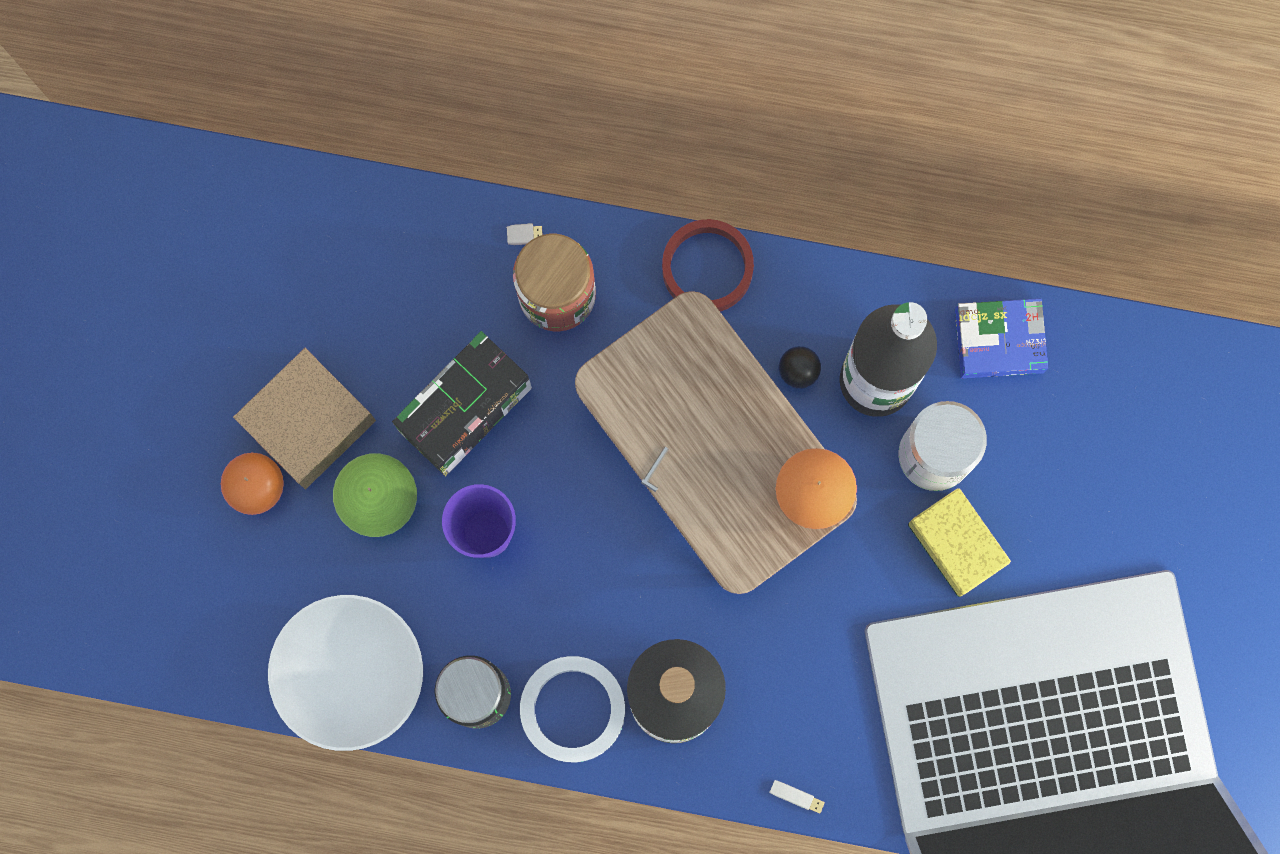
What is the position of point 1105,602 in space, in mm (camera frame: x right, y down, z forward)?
(462, 174, 2237)

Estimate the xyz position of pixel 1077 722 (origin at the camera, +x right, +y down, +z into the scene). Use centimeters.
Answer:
(43.0, 29.1, 221.7)

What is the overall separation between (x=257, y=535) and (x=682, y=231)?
0.527m

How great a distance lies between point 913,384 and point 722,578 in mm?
260

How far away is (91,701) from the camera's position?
10.242 feet

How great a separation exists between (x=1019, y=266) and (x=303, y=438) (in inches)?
42.03

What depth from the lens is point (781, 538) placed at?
2.166 m

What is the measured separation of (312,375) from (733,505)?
44.0 centimetres

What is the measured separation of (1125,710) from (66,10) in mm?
1403

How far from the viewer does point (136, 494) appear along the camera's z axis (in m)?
2.272

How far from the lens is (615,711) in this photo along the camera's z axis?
2211 mm

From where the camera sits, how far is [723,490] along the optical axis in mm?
2173

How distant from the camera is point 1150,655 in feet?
7.311

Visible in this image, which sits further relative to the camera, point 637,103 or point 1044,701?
point 637,103

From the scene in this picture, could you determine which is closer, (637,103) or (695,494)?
(695,494)

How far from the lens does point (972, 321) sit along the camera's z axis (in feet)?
7.432

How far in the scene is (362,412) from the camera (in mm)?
2236

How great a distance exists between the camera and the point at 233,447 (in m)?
2.279

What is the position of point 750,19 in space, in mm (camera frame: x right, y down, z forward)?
(106, -392, 2167)

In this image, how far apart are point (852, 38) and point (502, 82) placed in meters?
0.506
